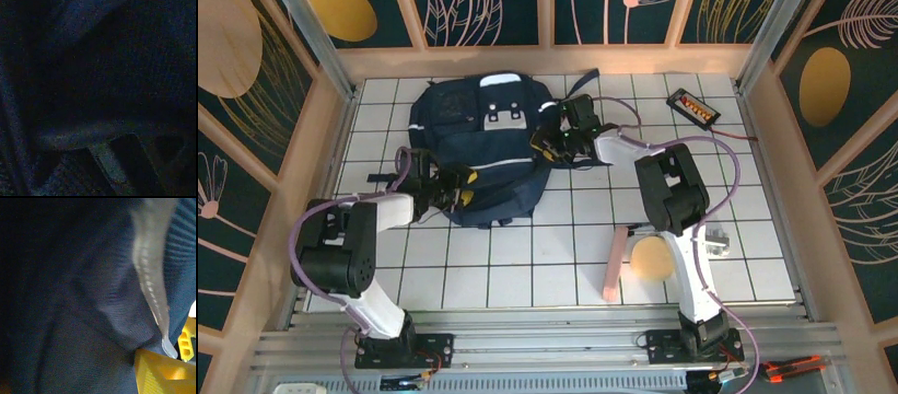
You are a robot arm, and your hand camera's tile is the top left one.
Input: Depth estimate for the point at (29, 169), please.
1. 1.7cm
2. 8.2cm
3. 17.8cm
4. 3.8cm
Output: 2
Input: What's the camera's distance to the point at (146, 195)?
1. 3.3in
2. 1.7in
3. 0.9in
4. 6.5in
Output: 1
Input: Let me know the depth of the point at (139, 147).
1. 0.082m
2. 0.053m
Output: 1
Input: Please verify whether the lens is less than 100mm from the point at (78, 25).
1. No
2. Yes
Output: 2
